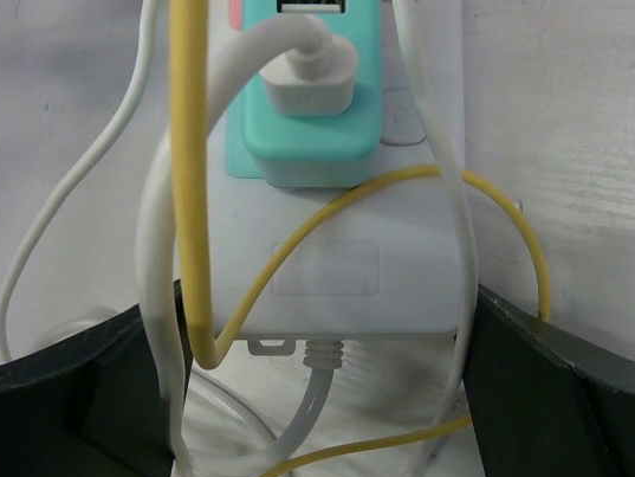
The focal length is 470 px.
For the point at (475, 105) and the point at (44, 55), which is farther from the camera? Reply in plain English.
That's the point at (44, 55).
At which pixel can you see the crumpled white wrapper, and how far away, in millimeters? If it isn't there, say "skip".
skip
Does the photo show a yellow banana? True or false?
false
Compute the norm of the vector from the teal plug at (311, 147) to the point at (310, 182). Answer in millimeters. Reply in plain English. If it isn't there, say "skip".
Approximately 20mm.
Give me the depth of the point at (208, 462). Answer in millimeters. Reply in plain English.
183mm.
